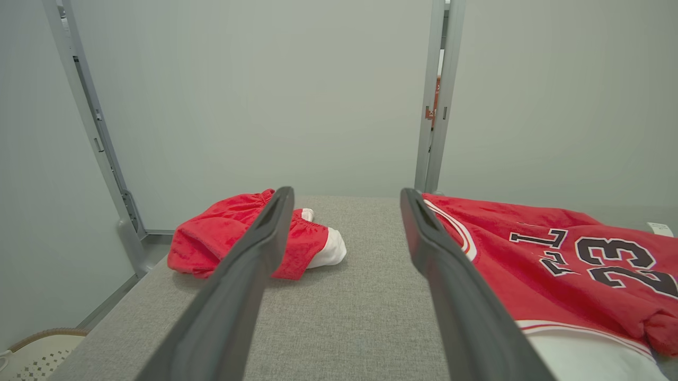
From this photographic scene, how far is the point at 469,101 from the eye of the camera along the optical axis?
700mm

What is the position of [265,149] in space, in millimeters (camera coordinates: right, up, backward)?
(-223, 98, -785)

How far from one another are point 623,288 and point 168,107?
995mm

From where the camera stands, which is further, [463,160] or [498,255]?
[463,160]

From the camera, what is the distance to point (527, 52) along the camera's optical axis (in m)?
0.644

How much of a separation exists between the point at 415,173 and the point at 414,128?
14.1 centimetres

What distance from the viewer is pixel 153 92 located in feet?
2.402

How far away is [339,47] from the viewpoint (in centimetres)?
66.9

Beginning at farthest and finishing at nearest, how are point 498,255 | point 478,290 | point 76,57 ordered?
point 76,57 → point 498,255 → point 478,290

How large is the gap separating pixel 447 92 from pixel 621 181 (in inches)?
24.93

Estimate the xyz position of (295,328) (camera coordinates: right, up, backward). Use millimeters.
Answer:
(-41, -141, -245)

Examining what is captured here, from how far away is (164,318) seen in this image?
0.263 meters

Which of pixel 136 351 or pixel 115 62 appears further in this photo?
pixel 115 62

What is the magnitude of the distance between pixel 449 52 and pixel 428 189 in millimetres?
388

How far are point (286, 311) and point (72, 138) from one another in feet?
2.064

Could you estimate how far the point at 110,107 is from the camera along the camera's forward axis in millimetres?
753

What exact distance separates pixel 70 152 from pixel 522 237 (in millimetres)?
853

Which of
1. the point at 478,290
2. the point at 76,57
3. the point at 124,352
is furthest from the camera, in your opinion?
the point at 76,57

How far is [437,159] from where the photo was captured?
771 mm

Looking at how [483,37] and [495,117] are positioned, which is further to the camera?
[495,117]

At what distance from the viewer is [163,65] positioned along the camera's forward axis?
702 mm

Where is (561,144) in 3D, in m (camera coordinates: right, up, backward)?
(0.646, 0.108, -0.727)

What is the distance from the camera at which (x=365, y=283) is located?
29.0 centimetres
